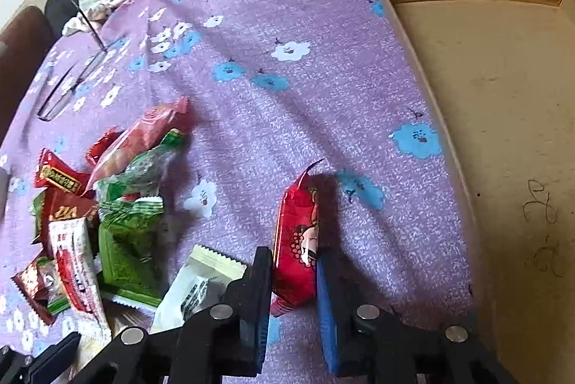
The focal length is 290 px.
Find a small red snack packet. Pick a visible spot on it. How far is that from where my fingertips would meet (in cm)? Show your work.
Where the fingertips would meet: pixel (291, 259), depth ≈ 12.9 cm
Small red snack packet: pixel (294, 246), depth ≈ 11.0 cm
Forward = object depth − fingertip depth = 11.0 − 12.9 = -1.9 cm
Right of the fingertips ≈ 0.1 cm
Down from the fingertips ≈ -1.1 cm
Straight-line distance = √(forward² + right² + down²) = √((-1.9)² + 0.1² + (-1.1)²) = 2.2 cm
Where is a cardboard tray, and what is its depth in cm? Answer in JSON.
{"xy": [490, 55], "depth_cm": 14.6}
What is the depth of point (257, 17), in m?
0.225
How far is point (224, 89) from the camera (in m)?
0.190
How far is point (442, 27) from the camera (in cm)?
16.7
